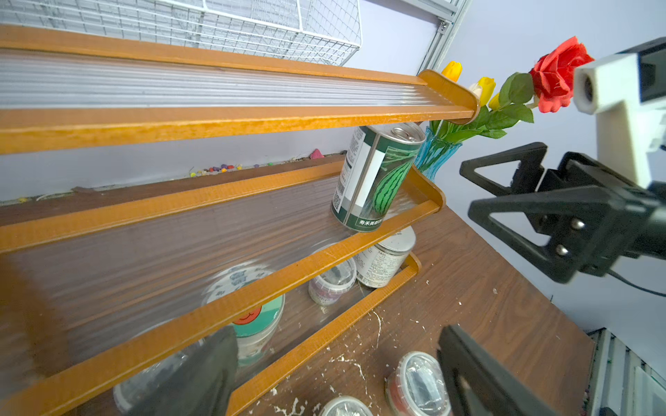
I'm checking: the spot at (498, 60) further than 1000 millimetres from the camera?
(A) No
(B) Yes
A
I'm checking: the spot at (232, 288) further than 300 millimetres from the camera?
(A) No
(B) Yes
A
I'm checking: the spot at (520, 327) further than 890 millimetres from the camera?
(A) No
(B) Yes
A
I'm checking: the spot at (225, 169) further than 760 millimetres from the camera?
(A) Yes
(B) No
B
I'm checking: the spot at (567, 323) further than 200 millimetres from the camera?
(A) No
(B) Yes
B
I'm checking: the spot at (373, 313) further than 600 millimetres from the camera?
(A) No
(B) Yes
A
